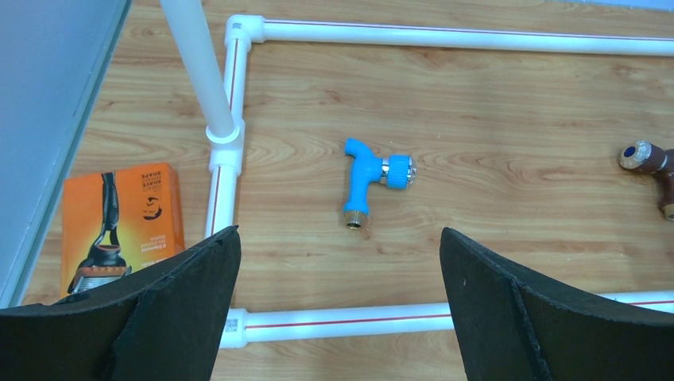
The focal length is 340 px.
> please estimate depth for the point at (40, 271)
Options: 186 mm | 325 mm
325 mm
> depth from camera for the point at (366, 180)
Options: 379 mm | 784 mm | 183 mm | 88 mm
379 mm
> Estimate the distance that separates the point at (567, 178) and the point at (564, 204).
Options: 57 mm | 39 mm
39 mm
